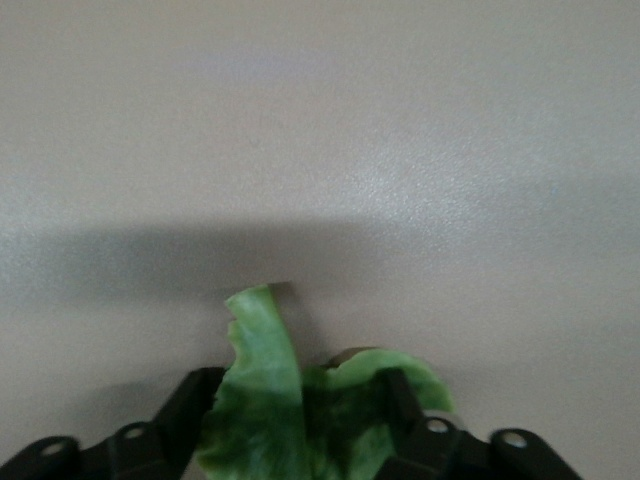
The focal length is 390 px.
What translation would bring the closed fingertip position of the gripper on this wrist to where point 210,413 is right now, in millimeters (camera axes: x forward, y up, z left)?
(-35, 2, 27)

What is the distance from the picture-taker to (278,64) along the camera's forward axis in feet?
0.47

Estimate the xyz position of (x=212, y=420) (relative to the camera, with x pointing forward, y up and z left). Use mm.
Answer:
(129, -60, 37)

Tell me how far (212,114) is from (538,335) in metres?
0.14

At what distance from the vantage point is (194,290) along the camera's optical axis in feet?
0.47

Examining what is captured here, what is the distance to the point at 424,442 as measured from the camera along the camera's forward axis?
4.04 inches

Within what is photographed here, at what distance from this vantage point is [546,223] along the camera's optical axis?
0.14m

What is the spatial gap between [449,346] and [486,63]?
10.5cm

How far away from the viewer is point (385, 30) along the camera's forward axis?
0.14 metres

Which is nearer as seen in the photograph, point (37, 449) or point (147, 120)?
point (37, 449)

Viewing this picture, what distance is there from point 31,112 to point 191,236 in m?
0.07

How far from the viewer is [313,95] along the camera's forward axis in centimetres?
14.2

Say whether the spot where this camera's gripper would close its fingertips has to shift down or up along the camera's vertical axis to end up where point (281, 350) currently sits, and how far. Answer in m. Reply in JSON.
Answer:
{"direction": "up", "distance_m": 0.024}

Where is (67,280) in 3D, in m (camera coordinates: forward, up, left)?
(0.142, -0.014, 0.094)

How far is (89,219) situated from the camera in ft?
0.47

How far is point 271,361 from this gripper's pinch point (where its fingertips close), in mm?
44

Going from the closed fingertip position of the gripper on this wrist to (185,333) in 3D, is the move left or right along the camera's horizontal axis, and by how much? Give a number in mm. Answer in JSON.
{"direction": "left", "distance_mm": 40}

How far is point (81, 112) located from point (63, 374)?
0.320 ft

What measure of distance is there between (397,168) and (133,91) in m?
0.10

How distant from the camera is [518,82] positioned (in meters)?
0.14

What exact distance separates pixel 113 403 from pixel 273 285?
7.4 cm

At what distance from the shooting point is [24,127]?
14.2cm

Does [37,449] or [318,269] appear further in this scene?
[318,269]

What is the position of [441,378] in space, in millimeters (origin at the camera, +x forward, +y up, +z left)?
(142, -50, -44)
